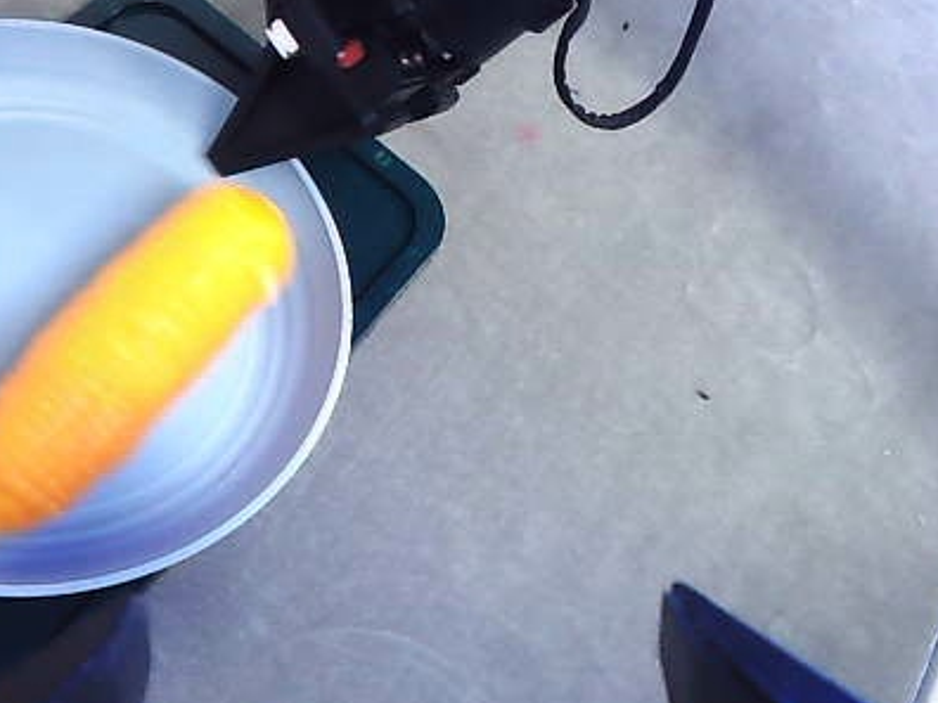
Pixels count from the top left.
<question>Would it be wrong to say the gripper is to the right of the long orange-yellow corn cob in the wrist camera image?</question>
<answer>no</answer>
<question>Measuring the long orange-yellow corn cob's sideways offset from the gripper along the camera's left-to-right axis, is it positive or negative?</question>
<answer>negative</answer>
